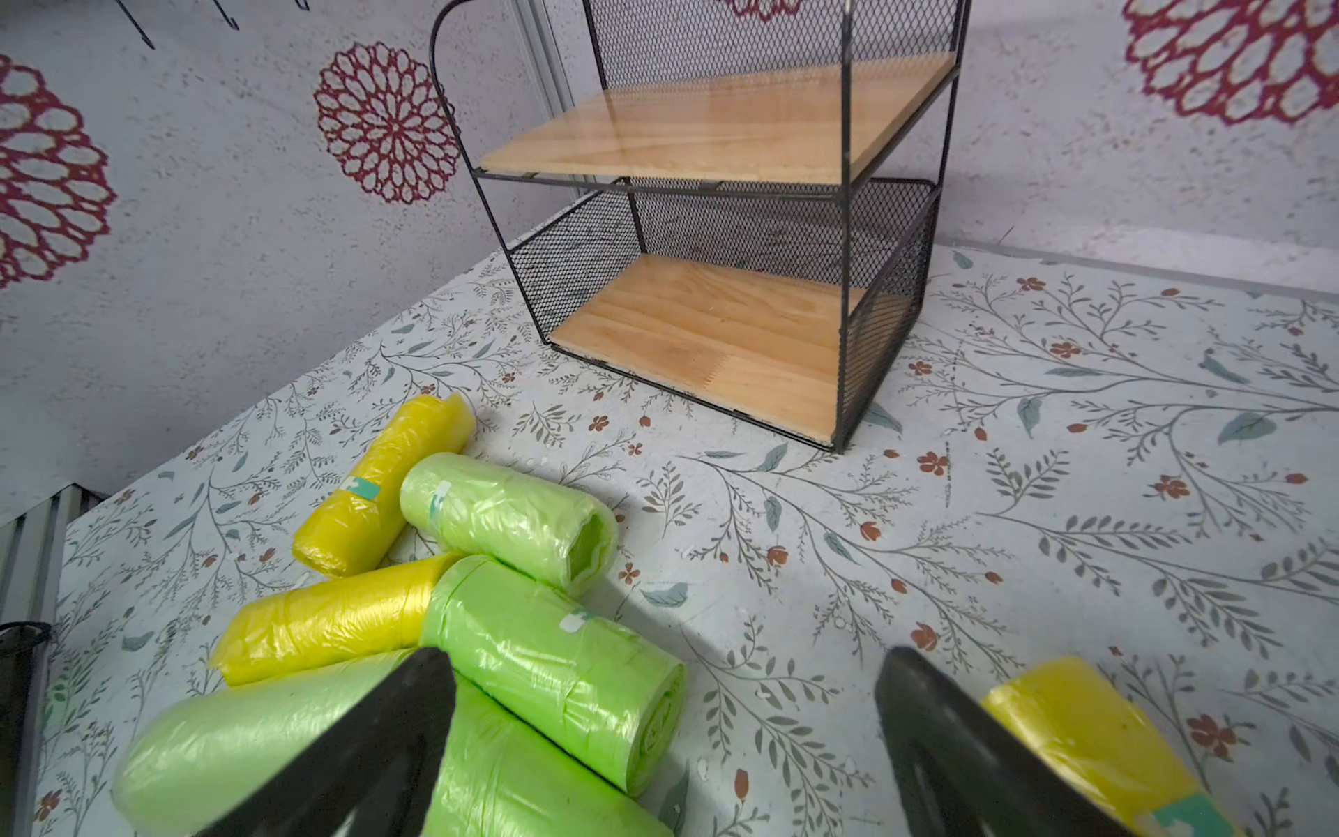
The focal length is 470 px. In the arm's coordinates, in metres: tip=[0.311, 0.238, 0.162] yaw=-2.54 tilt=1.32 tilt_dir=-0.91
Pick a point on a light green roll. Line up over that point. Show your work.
Light green roll: at (225, 739)
Spot straight below the gripper: (755, 830)
Error right in the image: about -0.240 m
Error up in the image: about 0.031 m
Image right, in the arm's axes = (cos(yaw), sin(yaw)) = (cos(-2.54), sin(-2.54)) = (-0.824, -0.566)
Image up, in the arm's axes = (-sin(yaw), cos(yaw)) = (0.566, -0.824)
Move = error right * image right + error up * image up = -0.240 * (-0.824, -0.566) + 0.031 * (0.566, -0.824) = (0.215, 0.110) m
Target = tip + move = (0.311, 0.238) + (0.215, 0.110) = (0.526, 0.348) m
Distance to move = sqrt(0.215^2 + 0.110^2) = 0.242 m
Already lined up (within 0.02 m)? 0.242 >= 0.02, so no
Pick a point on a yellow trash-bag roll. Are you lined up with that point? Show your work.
Yellow trash-bag roll: at (346, 536)
Spot straight below the gripper: (755, 830)
Error right in the image: about -0.238 m
Error up in the image: about 0.138 m
Image right, in the arm's axes = (cos(yaw), sin(yaw)) = (cos(-2.54), sin(-2.54)) = (-0.824, -0.566)
Image up, in the arm's axes = (-sin(yaw), cos(yaw)) = (0.566, -0.824)
Move = error right * image right + error up * image up = -0.238 * (-0.824, -0.566) + 0.138 * (0.566, -0.824) = (0.274, 0.021) m
Target = tip + move = (0.311, 0.238) + (0.274, 0.021) = (0.585, 0.259) m
Distance to move = sqrt(0.274^2 + 0.021^2) = 0.275 m
Lined up (within 0.02 m)? 0.275 >= 0.02, so no
